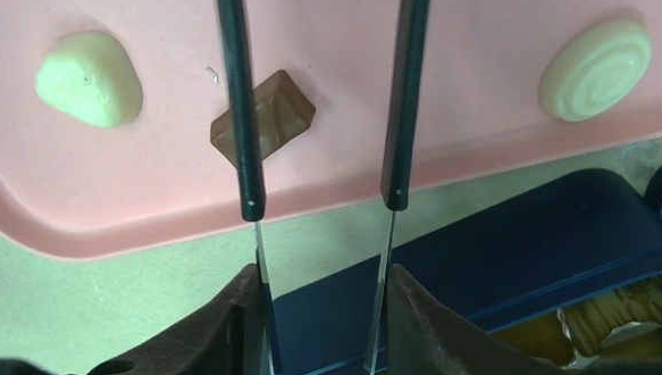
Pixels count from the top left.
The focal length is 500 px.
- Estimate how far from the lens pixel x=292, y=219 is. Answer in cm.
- Maybe 21.7cm.
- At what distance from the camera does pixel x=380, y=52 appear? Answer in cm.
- Roughly 17.5cm.
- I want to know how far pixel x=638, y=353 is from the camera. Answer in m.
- Roughly 0.225m from the viewpoint.
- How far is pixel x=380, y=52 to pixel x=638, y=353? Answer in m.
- Just about 0.185m.
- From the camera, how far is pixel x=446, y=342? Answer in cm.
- It's about 8.3cm away.
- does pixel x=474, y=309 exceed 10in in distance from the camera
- No.
